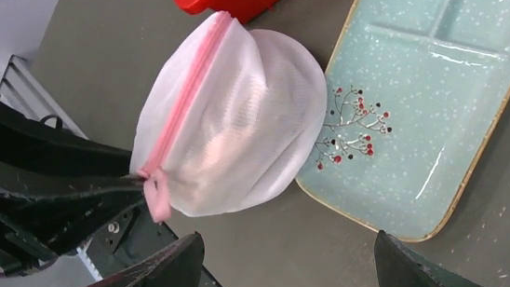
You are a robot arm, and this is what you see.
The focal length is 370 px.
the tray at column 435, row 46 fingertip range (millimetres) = 214
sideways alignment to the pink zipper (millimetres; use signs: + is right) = -89
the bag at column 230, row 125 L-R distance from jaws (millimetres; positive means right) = -39
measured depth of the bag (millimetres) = 235
